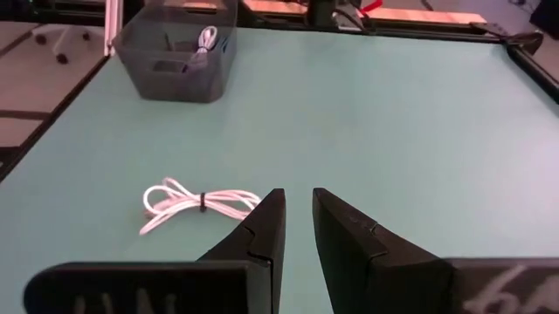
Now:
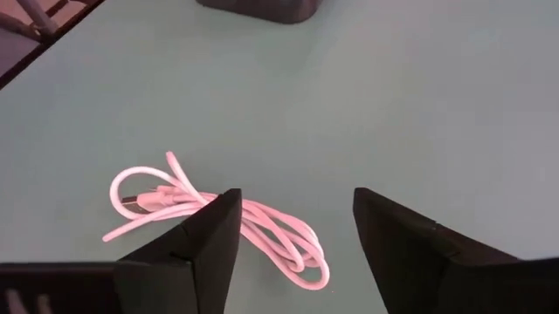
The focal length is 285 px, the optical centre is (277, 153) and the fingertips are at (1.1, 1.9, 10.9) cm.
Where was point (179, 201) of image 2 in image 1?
[181, 200]
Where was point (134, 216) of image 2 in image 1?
[158, 212]
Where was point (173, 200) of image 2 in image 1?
[177, 200]
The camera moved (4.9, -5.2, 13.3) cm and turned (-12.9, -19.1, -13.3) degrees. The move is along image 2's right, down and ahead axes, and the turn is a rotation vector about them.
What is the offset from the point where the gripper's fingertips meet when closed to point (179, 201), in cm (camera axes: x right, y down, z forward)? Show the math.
Match in image 1: (181, 200)
Lens distortion: small
Without the rotation = (181, 200) rotated by (12.9, 19.1, 13.3) degrees = (279, 123)
Shift in x = 279 - 179 = 100 px
Pixels from centre = 279 - 277 = 2 px
Depth = (focal length × move right - pixels from centre × move ahead) / shift = (285 × 4.9 - 2 × 13.3) / 100 = (1396.5 - 26.6) / 100 = 1369.9 / 100 = 13.7 cm
Right of the camera = (x - centre x) × depth / focal length = (179 - 277) × 13.7 / 285 = -4.7 cm
Down from the camera = (y - centre y) × depth / focal length = (201 - 153) × 13.7 / 285 = 2.3 cm
From the fingertips = (right, down, depth) - fingertips = (-4.7, 2.3, 13.7) - (1.1, 1.9, 10.9) = (-5.8, 0.4, 2.8) cm
Would the fingertips close on that exact spot? no
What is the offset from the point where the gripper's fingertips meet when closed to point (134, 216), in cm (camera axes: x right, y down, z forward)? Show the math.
Match in image 1: (158, 212)
Lens distortion: small
Without the rotation = (158, 212) rotated by (12.9, 19.1, 13.3) degrees = (257, 129)
Shift in x = 257 - 134 = 123 px
Pixels from centre = 257 - 277 = -20 px
Depth = (focal length × move right - pixels from centre × move ahead) / shift = (285 × 4.9 - (-20) × 13.3) / 123 = (1396.5 - (-266)) / 123 = 1662.5 / 123 = 13.5 cm
Right of the camera = (x - centre x) × depth / focal length = (134 - 277) × 13.5 / 285 = -6.8 cm
Down from the camera = (y - centre y) × depth / focal length = (216 - 153) × 13.5 / 285 = 3.0 cm
From the fingertips = (right, down, depth) - fingertips = (-6.8, 3.0, 13.5) - (1.1, 1.9, 10.9) = (-7.9, 1.1, 2.6) cm
Would the fingertips close on that exact spot? no
